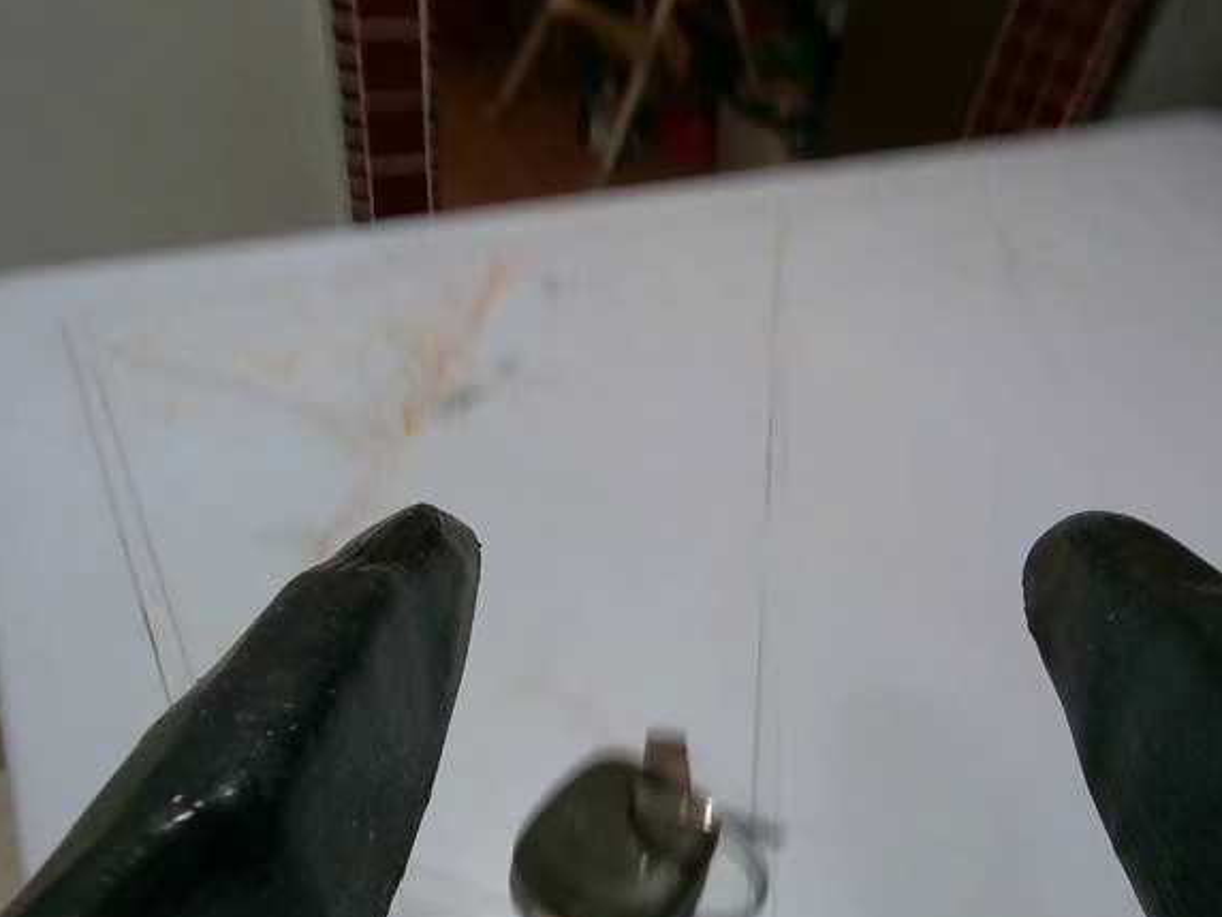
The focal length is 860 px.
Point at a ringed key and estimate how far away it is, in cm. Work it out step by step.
Location: (614, 856)
Edges: (513, 859), (691, 913)
Span in the image = √((691 - 513)² + (913 - 859)²) = 186 px
True span ≈ 3.4 cm
Distance = focal length × true span / span in the image = 860 × 3.4 / 186 = 15.7 cm
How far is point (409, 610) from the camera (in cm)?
7.8
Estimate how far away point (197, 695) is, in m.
0.062
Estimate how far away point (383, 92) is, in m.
0.630
